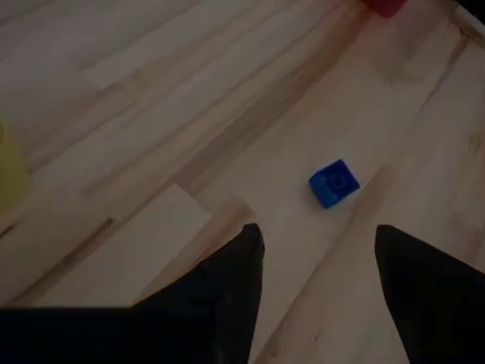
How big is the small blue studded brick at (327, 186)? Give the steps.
Actual size ≈ 3.9 cm
Edge pixels: (315, 195), (350, 172)
Size in pixels = √((350 - 315)² + (195 - 172)²) = 42 px
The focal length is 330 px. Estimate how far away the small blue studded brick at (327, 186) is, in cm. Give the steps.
Distance from the camera = focal length × actual size / size in pixels = 330 × 3.9 / 42 = 30.6 cm
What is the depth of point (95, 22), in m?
0.288
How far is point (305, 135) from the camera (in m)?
0.325
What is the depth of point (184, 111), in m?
0.287
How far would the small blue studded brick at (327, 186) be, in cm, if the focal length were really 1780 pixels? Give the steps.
Distance from the camera = focal length × actual size / size in pixels = 1780 × 3.9 / 42 = 165.3 cm
